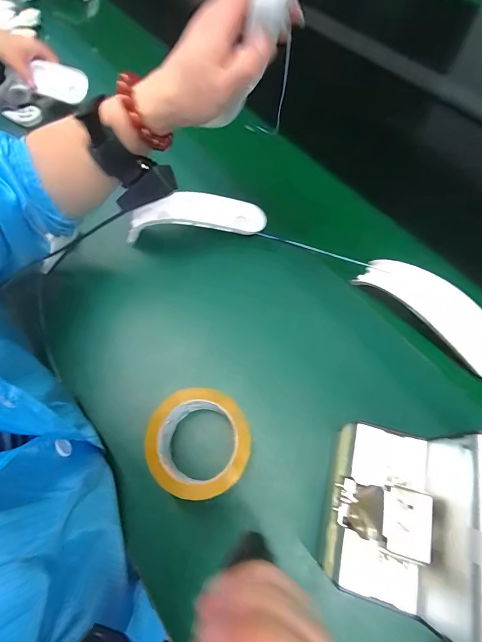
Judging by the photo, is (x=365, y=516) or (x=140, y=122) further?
(x=140, y=122)

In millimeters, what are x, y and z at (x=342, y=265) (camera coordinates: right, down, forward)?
(132, -72, 430)

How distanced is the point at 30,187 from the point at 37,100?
1.449 feet

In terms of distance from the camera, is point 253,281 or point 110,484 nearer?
point 110,484

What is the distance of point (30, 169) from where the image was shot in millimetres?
318

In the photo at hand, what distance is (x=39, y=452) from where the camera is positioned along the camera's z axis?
0.828 feet

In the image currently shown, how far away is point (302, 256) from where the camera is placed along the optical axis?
450mm

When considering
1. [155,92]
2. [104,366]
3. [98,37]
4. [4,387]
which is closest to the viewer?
[4,387]

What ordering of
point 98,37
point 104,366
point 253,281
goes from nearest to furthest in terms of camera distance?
point 104,366
point 253,281
point 98,37

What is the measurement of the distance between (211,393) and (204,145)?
1.429ft

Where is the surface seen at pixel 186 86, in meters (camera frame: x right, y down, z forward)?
(-0.049, -0.200, 0.276)

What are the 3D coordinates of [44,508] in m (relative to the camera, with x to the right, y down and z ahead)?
(-0.144, 0.137, 0.215)

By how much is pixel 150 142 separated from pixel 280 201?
305mm

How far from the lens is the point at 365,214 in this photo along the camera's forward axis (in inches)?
20.36

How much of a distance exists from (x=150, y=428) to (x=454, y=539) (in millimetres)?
259

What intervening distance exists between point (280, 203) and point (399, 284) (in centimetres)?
26.4

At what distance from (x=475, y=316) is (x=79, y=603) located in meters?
0.478

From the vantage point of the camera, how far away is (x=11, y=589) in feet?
0.584

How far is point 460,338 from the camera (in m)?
0.376

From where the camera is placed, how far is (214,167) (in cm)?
56.8

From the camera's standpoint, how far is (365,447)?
0.916 feet

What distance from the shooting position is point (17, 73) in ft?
1.949

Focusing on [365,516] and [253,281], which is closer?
[365,516]
